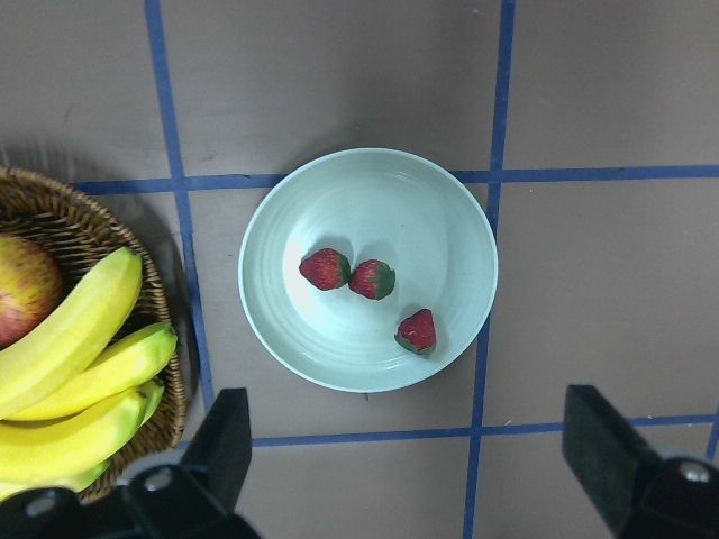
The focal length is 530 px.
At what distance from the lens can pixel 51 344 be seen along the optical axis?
0.34 meters

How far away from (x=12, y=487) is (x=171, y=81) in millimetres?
320

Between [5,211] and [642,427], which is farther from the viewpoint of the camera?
[642,427]

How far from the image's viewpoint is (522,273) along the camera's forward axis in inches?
17.12

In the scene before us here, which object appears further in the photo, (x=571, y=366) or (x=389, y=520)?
(x=389, y=520)

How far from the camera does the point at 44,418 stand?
0.38m

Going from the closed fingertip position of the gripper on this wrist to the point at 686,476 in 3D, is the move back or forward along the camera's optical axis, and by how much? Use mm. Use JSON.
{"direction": "back", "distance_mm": 63}

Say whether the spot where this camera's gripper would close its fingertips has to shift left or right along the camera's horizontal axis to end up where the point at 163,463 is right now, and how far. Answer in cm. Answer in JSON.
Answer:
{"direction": "left", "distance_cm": 5.2}

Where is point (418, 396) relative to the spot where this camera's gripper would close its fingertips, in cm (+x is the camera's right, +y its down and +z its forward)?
(3.3, 7.7, 31.0)

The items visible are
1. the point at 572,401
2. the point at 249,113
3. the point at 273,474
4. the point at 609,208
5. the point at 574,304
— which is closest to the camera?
the point at 572,401

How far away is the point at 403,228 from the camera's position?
1.337 ft

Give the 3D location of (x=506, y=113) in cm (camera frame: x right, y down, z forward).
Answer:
(10.2, -11.4, 38.8)

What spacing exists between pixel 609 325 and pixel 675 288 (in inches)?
2.50

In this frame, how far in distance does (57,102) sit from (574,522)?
59.6cm

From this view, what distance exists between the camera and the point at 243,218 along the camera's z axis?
15.73 inches

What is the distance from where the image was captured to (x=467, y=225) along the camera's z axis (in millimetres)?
399

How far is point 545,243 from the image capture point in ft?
1.40

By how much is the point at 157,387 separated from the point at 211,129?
0.20m

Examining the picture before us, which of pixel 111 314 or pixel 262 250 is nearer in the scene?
pixel 111 314

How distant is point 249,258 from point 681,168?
34.3 centimetres

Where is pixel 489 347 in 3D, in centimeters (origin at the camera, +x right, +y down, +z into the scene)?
(10.5, 7.0, 45.7)

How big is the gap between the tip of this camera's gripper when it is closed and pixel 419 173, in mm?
248

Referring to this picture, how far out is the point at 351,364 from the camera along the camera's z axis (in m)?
0.43

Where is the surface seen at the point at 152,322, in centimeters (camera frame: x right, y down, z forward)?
(-16.2, 4.2, 39.5)

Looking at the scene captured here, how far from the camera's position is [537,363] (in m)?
0.47

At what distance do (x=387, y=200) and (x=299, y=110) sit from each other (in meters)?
0.09

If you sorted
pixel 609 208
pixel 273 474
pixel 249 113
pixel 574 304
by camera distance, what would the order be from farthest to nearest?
pixel 273 474 > pixel 574 304 > pixel 609 208 > pixel 249 113
